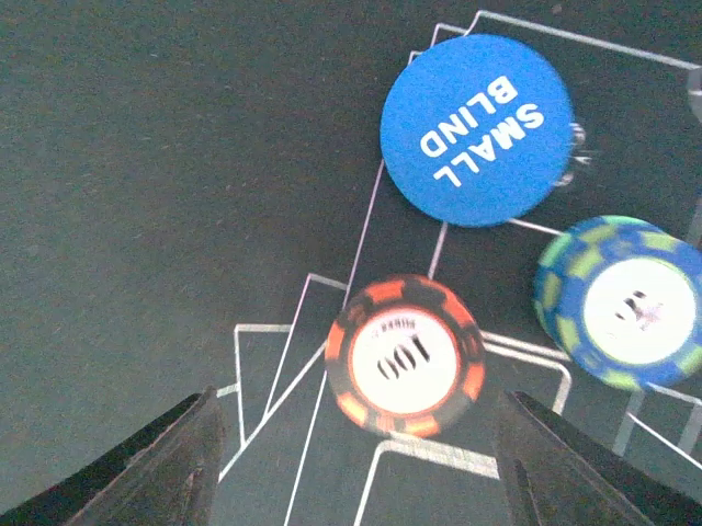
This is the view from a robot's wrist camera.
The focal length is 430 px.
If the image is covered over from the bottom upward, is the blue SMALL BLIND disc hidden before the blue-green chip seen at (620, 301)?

no

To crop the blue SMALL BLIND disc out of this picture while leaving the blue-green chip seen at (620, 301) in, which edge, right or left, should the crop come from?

left

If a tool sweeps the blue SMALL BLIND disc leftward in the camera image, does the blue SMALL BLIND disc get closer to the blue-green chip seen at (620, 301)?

no

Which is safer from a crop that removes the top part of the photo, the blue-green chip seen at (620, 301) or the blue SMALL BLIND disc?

the blue-green chip

